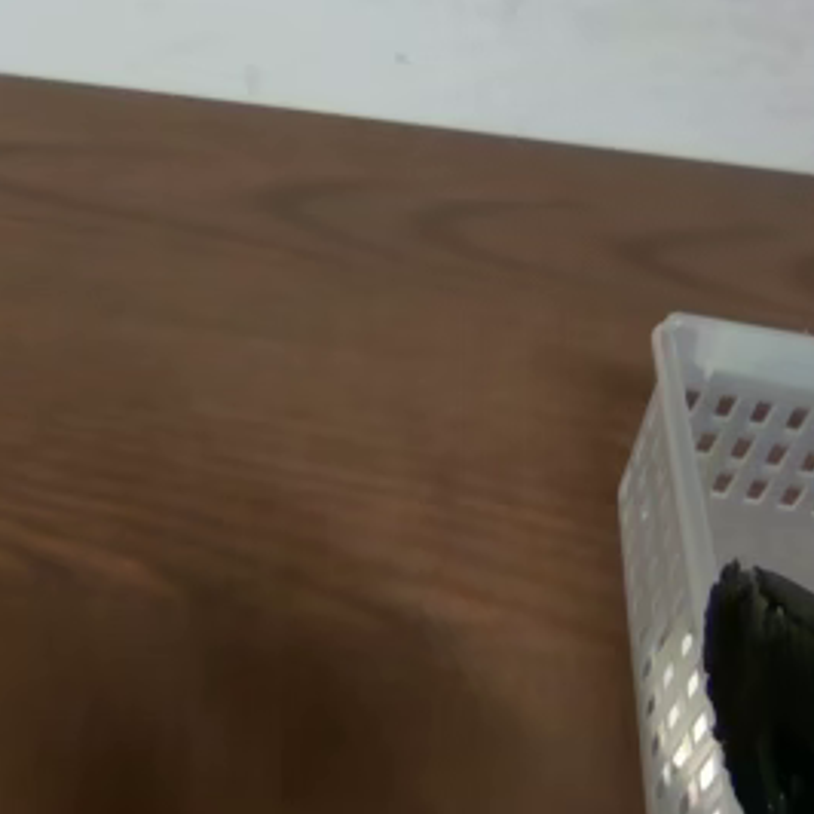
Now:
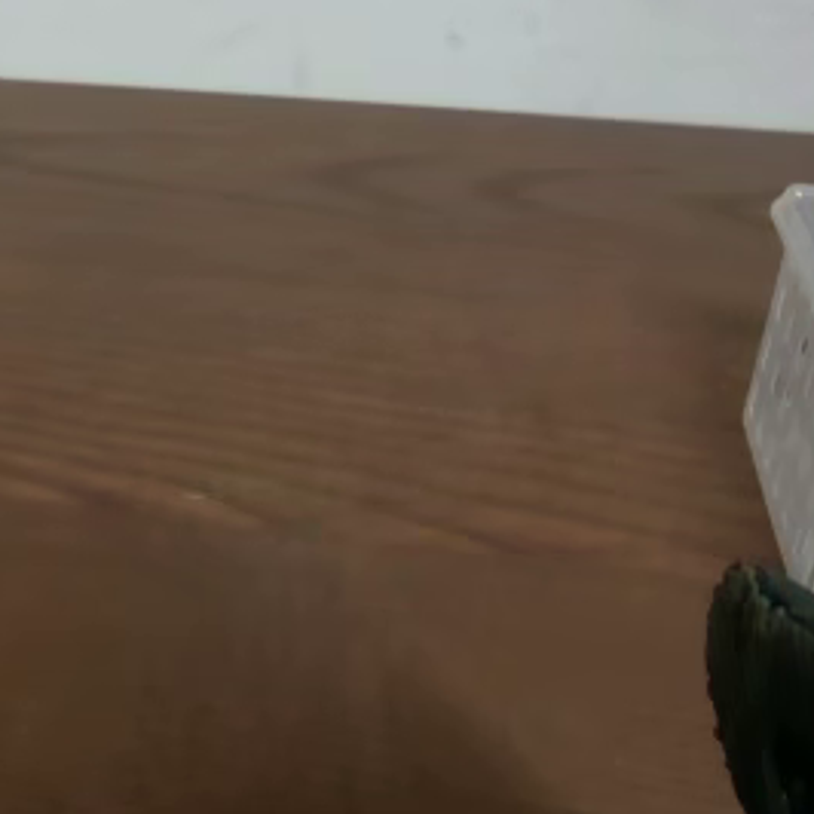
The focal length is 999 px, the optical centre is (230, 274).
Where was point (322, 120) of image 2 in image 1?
[271, 132]
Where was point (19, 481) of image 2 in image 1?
out of view
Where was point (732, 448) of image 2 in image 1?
[606, 520]
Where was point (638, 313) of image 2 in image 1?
[542, 371]
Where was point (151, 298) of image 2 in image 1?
[98, 343]
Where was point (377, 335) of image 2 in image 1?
[304, 390]
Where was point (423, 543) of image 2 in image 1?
[327, 614]
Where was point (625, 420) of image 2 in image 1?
[516, 489]
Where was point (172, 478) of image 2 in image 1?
[111, 544]
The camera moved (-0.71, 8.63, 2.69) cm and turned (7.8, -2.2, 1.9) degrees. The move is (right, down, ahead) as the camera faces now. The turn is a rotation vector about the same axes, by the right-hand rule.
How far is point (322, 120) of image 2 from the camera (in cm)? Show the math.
In image 1: (271, 132)
Lens distortion: small
Without the rotation = (271, 132) rotated by (-7.8, 2.2, -1.9) degrees = (306, 267)
Shift in y = 267 - 120 = 147 px
Pixels from centre = 267 - 274 = -7 px
Depth = (focal length × move down - pixels from centre × move ahead) / shift = (999 × 8.63 - (-7) × 2.69) / 147 = (8621.37 - (-18.83)) / 147 = 8640.2 / 147 = 58.8 cm
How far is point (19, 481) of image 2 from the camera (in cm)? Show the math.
In image 1: out of view, so can't triangulate
Estimated depth ≈ 33.7 cm
